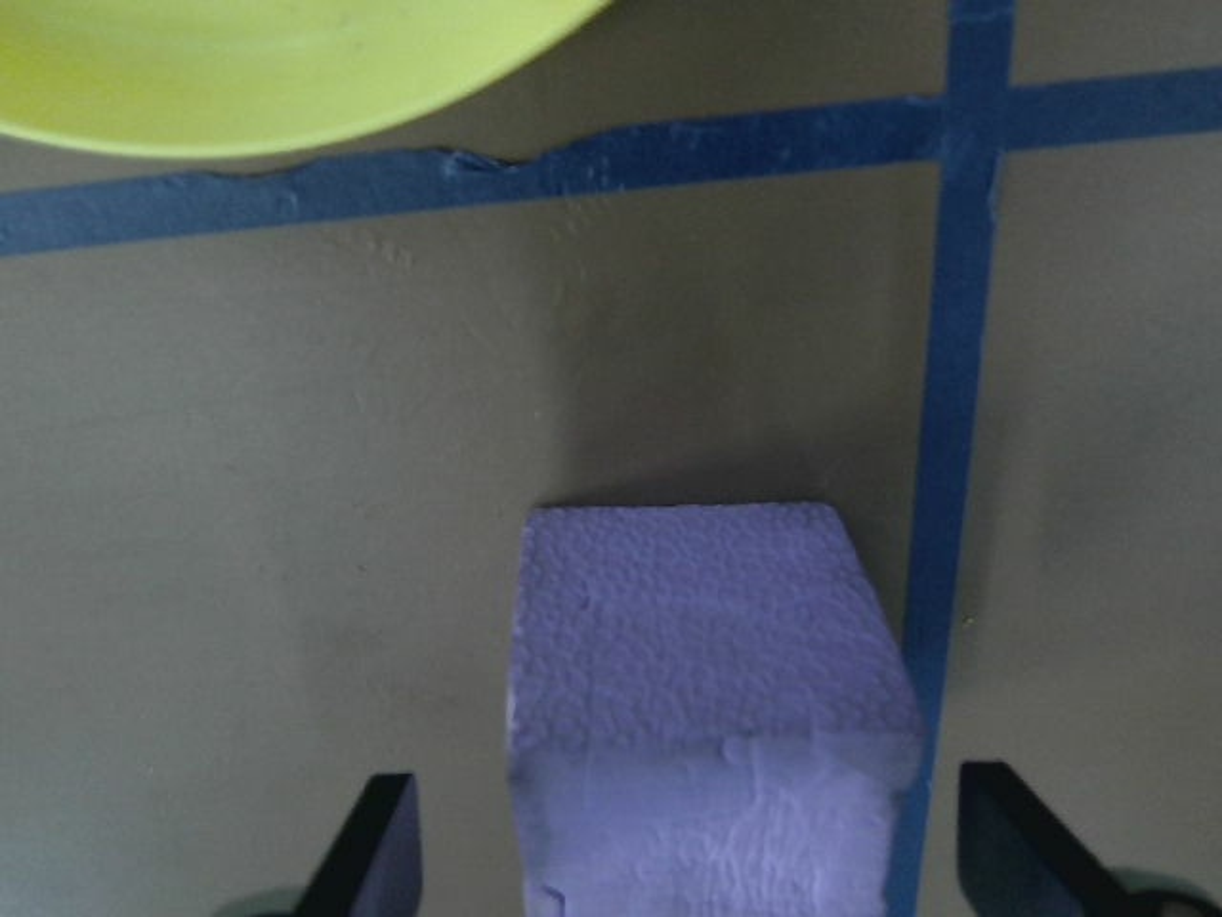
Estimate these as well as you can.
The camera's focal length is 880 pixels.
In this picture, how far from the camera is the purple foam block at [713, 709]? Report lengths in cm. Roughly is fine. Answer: Approximately 13cm
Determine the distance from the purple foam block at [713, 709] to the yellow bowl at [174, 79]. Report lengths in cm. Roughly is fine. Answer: Approximately 12cm
